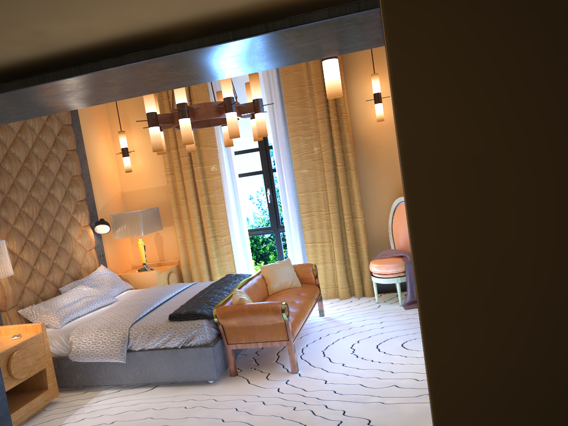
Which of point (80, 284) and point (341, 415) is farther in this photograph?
point (80, 284)

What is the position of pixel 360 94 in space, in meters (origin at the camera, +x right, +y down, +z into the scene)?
(0.91, -1.53, 5.80)

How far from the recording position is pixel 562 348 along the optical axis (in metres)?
1.13

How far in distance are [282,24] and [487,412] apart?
136 centimetres

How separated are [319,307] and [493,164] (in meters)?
4.38

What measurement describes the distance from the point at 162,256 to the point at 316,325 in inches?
102

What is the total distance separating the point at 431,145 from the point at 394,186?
482 centimetres

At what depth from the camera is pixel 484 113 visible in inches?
43.5

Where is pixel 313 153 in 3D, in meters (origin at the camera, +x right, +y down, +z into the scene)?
(0.35, -0.83, 5.88)

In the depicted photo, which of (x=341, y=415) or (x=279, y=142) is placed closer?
(x=341, y=415)

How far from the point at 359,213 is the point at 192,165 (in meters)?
2.18

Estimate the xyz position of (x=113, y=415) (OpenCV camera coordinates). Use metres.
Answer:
(-1.29, 1.45, 3.72)

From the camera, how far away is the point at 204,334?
398cm

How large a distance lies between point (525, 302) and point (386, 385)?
258 centimetres

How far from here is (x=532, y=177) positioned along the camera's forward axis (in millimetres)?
1099

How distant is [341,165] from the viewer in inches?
226

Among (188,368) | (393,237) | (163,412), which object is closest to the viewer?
(163,412)

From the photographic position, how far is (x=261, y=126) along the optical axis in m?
4.15

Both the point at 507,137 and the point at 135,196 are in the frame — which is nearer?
the point at 507,137

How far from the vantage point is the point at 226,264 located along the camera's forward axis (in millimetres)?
6326

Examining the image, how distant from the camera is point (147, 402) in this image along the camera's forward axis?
12.6 ft

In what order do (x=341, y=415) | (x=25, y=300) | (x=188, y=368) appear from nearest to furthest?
(x=341, y=415) → (x=188, y=368) → (x=25, y=300)

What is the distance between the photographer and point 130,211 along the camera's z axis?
6.44 m
